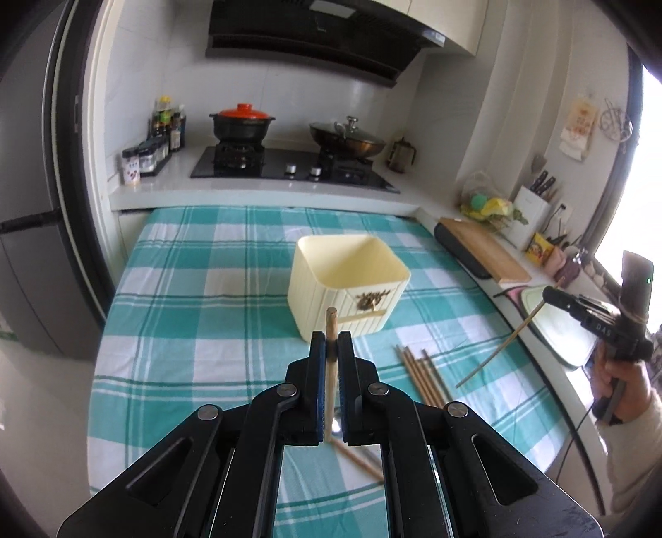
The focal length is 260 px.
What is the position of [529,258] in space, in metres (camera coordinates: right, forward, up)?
(0.849, 0.835, 0.068)

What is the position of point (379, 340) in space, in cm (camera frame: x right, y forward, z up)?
(8.9, 43.3, -11.7)

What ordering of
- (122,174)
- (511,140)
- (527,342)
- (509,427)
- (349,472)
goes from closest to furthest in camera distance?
(349,472), (509,427), (527,342), (122,174), (511,140)

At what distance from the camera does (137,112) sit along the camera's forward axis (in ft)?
1.852

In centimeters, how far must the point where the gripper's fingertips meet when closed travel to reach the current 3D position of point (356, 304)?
23.0

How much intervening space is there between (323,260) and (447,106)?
103.8 centimetres

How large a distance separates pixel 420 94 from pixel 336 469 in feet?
4.944

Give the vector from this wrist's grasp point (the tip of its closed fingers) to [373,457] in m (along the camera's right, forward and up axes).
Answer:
(0.059, 0.136, -0.205)

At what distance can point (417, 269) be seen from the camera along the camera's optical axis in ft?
2.097

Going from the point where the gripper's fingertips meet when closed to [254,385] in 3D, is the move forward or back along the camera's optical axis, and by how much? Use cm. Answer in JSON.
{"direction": "forward", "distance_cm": 18.7}

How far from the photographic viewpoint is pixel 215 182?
0.654 m

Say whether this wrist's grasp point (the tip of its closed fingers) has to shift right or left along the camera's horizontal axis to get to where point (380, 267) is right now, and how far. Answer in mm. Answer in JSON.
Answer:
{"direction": "right", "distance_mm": 91}

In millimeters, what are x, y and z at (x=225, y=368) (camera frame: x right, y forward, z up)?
(-147, 324, -135)

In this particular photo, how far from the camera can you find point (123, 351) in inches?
11.11

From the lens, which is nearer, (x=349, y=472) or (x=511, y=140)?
(x=349, y=472)

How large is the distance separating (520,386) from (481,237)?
1.697ft

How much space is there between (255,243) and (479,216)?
863 millimetres

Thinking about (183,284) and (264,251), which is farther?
(264,251)

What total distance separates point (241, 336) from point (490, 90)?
1.198 metres

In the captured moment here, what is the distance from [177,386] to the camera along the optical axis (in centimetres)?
27.9

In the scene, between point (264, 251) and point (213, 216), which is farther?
point (213, 216)

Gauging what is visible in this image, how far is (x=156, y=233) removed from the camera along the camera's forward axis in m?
0.509

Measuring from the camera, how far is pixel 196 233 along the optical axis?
54.7cm

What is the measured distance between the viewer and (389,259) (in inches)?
16.81

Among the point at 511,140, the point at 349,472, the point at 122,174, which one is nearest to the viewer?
the point at 349,472

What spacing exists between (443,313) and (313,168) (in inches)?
24.24

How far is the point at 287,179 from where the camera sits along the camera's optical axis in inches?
30.24
